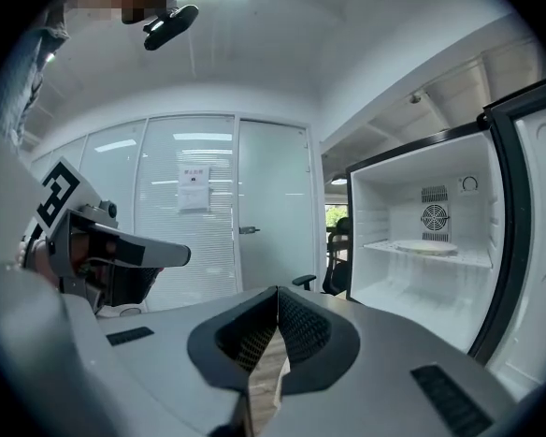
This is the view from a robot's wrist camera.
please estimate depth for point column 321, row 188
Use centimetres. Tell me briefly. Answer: About 171cm from the camera.
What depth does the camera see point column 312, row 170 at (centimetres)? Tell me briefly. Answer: 173cm from the camera.
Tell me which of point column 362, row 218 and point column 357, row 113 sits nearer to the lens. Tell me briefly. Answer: Looks like point column 362, row 218.
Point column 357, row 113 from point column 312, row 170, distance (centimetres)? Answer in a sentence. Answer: That's roughly 84cm.
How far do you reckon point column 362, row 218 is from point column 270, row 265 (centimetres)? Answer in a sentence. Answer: It's about 131cm.
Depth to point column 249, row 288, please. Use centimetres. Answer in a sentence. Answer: Its depth is about 148cm.
